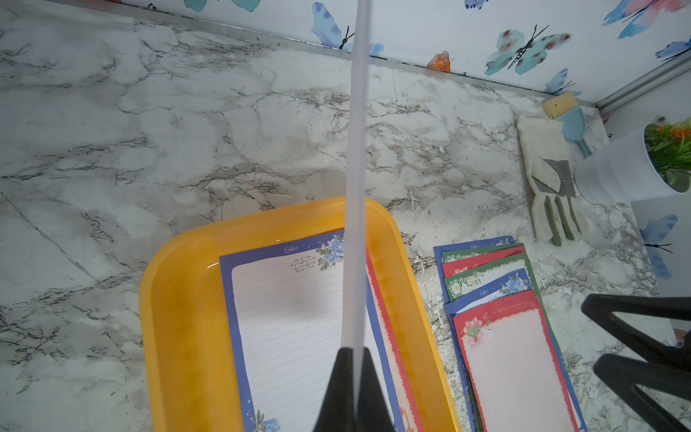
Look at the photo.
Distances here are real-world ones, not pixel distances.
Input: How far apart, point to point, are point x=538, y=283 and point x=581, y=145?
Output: 35.4 cm
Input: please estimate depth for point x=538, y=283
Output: 42.8 cm
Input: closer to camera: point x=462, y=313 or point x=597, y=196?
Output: Point x=462, y=313
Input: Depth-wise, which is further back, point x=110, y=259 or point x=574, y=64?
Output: Point x=574, y=64
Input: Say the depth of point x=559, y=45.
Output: 46.0 cm
